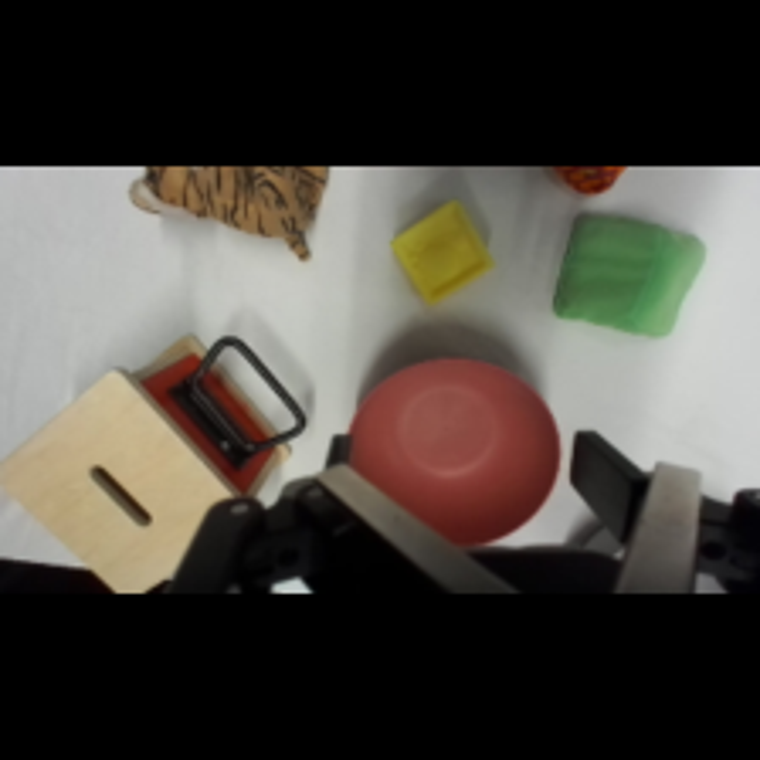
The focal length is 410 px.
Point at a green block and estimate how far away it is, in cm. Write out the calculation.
Position in the image: (629, 276)
Edges: (619, 326), (641, 226)
Span in pixels = √((641 - 619)² + (326 - 226)²) = 102 px
True span ≈ 7.1 cm
Distance from the camera = focal length · true span / span in pixels = 410 · 7.1 / 102 = 28.5 cm
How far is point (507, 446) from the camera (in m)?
0.376
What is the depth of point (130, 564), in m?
0.338
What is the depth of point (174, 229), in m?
0.353
